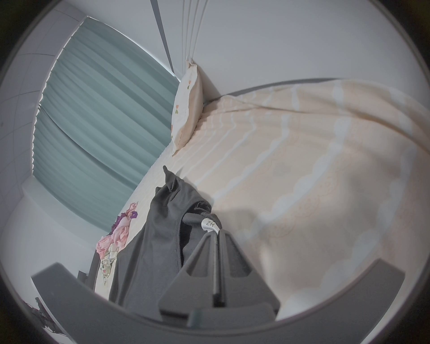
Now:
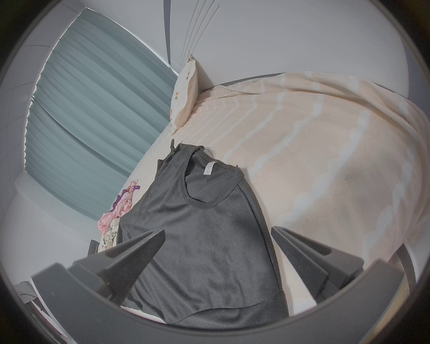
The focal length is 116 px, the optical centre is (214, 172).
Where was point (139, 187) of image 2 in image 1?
[136, 214]
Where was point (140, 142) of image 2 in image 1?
[145, 154]
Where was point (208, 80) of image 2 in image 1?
[214, 89]
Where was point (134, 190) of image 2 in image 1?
[131, 217]
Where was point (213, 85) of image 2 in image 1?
[220, 95]
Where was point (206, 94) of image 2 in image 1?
[212, 106]
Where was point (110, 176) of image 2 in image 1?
[115, 188]
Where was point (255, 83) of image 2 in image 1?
[282, 93]
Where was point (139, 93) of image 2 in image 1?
[143, 104]
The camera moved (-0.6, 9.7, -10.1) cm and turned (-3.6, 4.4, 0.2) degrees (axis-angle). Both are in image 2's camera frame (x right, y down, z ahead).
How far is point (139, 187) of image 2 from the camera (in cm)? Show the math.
Same point in image 1: (136, 214)
Lens distortion: too large to triangulate
Estimated depth ~ 57.4 cm
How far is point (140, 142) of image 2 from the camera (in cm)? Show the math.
Same point in image 1: (145, 154)
Lens distortion: too large to triangulate
Estimated depth ~ 145.8 cm
